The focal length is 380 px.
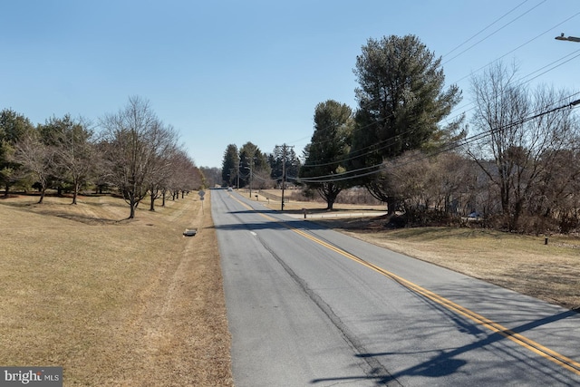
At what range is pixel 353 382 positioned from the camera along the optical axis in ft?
16.9

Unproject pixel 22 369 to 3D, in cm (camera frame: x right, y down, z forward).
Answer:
(-382, 251, 546)

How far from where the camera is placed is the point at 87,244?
1536 centimetres

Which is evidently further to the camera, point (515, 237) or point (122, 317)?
point (515, 237)

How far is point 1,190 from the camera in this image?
1731 inches

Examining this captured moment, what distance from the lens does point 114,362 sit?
5.91 metres

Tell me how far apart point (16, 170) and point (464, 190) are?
4015 centimetres

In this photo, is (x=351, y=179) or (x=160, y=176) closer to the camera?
(x=160, y=176)

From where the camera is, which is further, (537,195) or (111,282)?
(537,195)

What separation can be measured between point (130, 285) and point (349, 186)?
32.9 meters

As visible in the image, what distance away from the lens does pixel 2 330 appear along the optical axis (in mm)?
6582

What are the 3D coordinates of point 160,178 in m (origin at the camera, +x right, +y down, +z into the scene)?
(-11.44, -1.37, 33.94)

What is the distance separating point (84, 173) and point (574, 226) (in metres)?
41.4

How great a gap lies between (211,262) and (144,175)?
16768mm

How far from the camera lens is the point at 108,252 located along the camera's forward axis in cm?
1491

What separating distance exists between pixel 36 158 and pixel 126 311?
105ft

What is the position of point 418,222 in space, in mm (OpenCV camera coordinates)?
(10071, 2277, 30078)

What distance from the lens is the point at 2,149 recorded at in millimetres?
37344

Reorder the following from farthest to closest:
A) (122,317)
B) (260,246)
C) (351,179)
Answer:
(351,179) > (260,246) > (122,317)

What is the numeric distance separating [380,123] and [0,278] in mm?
32969

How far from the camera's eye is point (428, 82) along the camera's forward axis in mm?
35062

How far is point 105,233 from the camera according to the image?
1931 centimetres

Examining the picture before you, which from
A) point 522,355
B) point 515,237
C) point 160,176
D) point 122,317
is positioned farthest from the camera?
point 160,176
